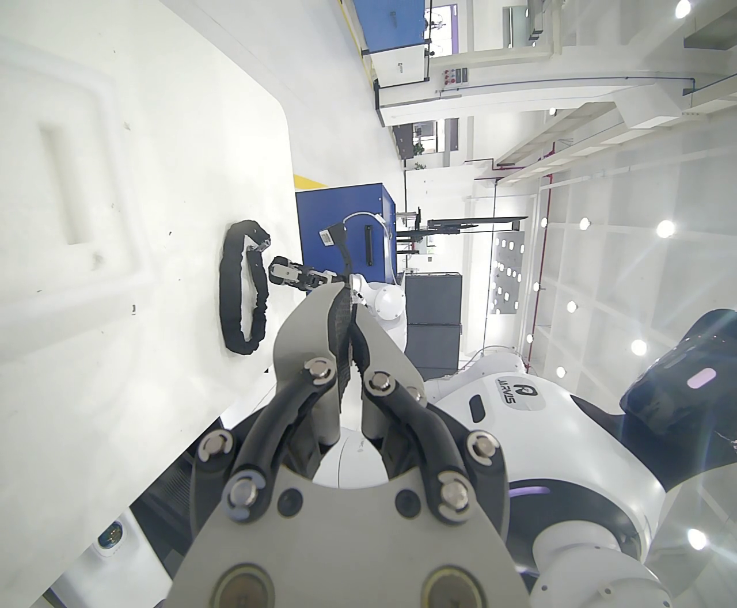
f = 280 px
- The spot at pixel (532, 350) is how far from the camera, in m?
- 6.620 m
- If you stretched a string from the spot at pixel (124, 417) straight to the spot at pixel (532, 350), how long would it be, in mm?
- 7928 mm
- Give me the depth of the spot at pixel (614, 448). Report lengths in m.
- 0.341 m
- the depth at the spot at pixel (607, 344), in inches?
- 180.8 in
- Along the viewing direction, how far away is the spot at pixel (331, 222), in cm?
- 96.2 cm
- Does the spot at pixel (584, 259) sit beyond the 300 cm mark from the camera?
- yes
